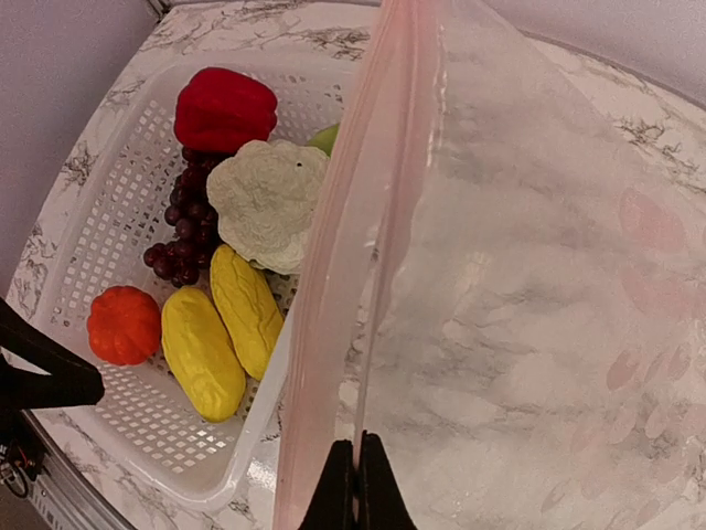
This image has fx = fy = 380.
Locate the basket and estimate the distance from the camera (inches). column 99, row 221, 12.8 inches
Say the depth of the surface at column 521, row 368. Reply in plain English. 11.0 inches or so.
